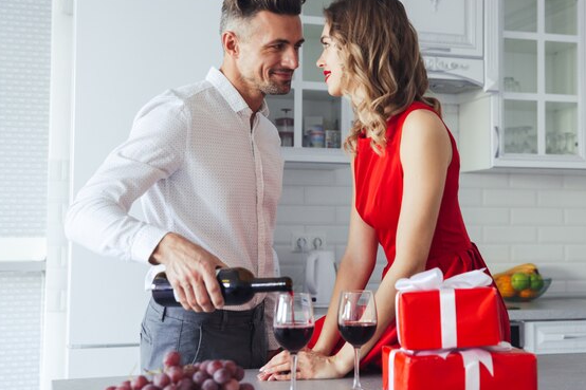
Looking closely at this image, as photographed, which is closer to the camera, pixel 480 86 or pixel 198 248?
pixel 198 248

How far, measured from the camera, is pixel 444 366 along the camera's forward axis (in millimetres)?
1344

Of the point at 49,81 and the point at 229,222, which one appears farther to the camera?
the point at 49,81

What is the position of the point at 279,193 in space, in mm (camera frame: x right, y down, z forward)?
(-40, -3, 2317)

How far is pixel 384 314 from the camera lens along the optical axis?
5.70 feet

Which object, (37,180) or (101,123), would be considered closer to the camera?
(101,123)

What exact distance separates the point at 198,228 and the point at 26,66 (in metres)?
2.05

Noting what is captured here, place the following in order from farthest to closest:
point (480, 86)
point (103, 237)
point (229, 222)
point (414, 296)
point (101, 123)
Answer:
point (480, 86) > point (101, 123) > point (229, 222) > point (103, 237) > point (414, 296)

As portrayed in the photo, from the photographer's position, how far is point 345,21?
196 centimetres

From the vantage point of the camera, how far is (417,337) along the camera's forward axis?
134 cm

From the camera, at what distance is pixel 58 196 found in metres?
3.35

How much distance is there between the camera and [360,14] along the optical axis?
6.36 feet

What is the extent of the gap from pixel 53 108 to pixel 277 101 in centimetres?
98

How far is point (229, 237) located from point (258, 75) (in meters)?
0.49

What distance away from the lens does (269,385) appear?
1.59 m

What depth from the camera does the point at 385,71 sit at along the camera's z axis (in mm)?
1912

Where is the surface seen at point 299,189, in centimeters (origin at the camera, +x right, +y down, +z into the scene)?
(3, -3, 373)

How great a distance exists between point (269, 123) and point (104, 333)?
101 centimetres

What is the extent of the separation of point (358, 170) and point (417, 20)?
1.72 m

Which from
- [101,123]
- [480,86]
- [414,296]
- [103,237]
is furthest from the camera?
[480,86]

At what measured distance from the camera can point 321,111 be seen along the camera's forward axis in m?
3.44

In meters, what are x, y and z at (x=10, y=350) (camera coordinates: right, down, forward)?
(-1.32, 0.73, 3.62)

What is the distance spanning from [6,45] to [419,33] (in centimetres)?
194
